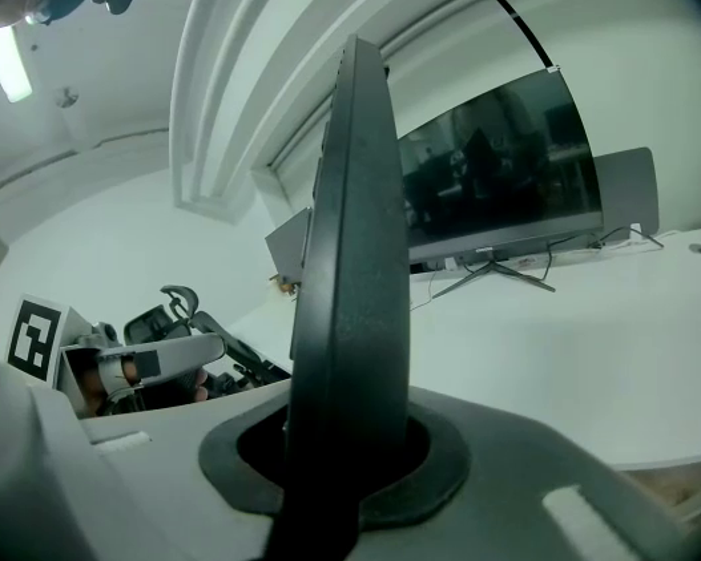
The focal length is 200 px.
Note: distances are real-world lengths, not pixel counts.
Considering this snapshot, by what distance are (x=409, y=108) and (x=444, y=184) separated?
60.4cm

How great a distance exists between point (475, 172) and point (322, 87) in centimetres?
98.2

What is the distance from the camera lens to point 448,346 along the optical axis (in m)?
0.402

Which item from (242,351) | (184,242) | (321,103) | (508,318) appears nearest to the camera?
(508,318)

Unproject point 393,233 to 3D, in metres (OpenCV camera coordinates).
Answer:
(0.016, -0.018, 0.074)

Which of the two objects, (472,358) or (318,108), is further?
(318,108)

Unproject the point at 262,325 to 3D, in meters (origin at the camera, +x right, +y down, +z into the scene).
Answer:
(-0.526, 0.272, 1.137)

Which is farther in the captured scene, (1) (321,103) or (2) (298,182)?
(2) (298,182)

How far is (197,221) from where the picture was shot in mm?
1732

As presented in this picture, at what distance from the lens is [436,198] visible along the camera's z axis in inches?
19.55

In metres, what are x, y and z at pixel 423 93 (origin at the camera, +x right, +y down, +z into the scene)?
(0.331, -0.813, 0.662)

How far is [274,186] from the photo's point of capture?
4.926 ft

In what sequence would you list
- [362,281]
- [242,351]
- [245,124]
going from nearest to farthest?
[362,281] → [242,351] → [245,124]

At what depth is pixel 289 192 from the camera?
4.990ft

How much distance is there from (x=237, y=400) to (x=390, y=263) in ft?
0.297

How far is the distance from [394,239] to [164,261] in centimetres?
227.9

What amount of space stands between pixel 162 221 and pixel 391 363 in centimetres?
242.0

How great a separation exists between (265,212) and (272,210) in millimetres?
60

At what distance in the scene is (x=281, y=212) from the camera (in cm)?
153.4

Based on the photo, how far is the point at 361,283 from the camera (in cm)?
6.7

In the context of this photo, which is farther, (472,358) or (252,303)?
(252,303)

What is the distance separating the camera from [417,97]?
68.7 cm

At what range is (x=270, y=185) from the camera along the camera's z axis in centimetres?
148.3
